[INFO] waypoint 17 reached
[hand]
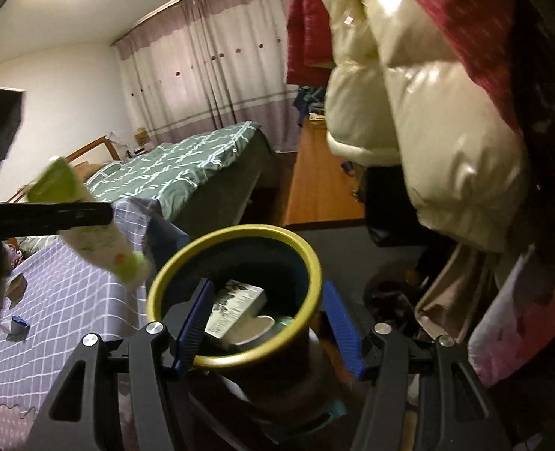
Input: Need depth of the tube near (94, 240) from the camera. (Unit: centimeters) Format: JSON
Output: {"answer_cm": 14.8}
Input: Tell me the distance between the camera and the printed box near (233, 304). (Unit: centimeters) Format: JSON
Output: {"answer_cm": 34.9}
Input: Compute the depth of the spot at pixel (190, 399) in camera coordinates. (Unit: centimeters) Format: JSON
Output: {"answer_cm": 24.8}
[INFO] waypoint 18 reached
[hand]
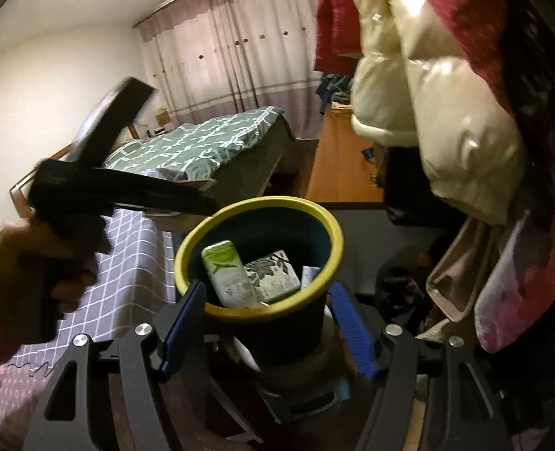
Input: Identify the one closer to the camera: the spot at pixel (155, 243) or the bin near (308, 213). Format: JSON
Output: {"answer": "spot at pixel (155, 243)"}
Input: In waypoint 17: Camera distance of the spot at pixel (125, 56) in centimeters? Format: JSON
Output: {"answer_cm": 221.0}
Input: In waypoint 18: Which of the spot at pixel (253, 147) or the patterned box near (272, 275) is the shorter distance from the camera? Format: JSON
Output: {"answer": "patterned box near (272, 275)"}
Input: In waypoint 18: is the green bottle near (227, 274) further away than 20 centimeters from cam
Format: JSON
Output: {"answer": true}
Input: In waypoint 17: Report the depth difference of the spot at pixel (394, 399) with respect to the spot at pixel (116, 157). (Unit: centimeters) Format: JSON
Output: {"answer_cm": -251.6}
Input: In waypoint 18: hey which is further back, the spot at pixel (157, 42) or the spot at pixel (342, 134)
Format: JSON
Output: {"answer": "spot at pixel (157, 42)"}
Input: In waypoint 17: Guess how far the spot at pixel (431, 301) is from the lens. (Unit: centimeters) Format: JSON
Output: {"answer_cm": 20.8}
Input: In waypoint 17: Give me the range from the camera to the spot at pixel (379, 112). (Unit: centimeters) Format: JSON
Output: {"answer_cm": 19.6}
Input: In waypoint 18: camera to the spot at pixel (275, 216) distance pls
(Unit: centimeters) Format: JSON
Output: {"answer_cm": 40.2}
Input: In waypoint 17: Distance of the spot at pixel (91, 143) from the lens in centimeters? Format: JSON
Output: {"answer_cm": 214.4}
